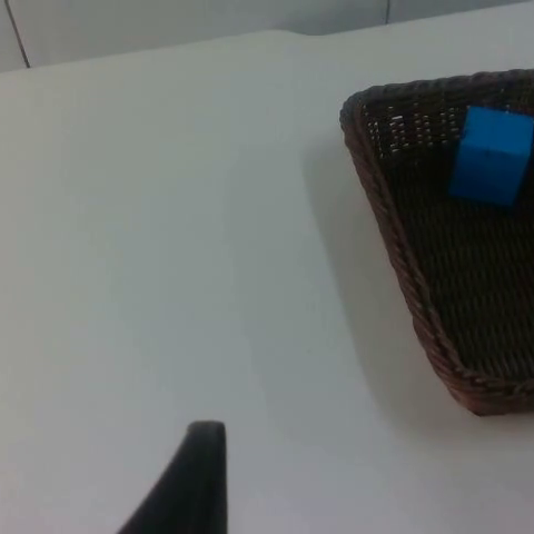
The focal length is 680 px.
Operator: Can u tell how long the large cube at <492, 155> is
Robot: around 3 in
Operator: Compute the norm of the vector from the large cube at <492, 155> to the basket at <396, 234>.
Robot: around 4 in
Operator: How far is the large cube at <492, 155> from where the picture was taken?
Robot: around 20 in
